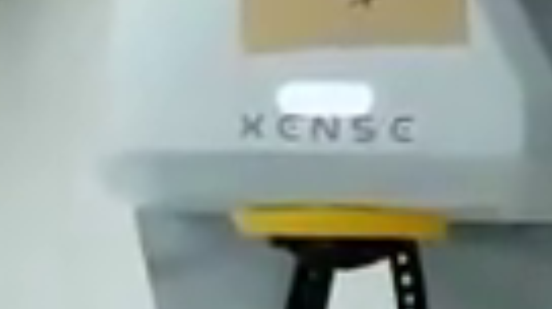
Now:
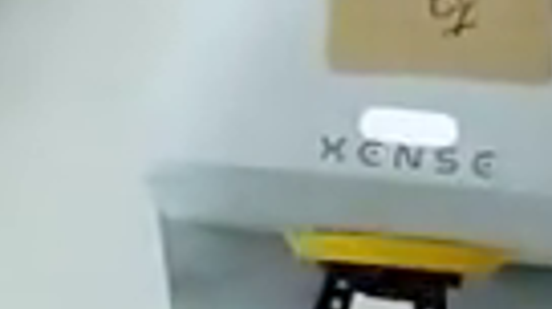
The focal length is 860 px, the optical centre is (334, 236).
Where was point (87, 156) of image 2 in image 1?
hidden
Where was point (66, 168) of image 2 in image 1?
hidden
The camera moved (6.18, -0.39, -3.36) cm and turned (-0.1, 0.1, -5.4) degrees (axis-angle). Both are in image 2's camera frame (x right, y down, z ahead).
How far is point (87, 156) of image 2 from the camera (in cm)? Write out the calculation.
Match in image 1: hidden, so can't triangulate
Depth by eye ≈ 43.6 cm
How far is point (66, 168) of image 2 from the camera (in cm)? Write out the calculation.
Match in image 1: hidden, so can't triangulate
Depth by eye ≈ 43.2 cm
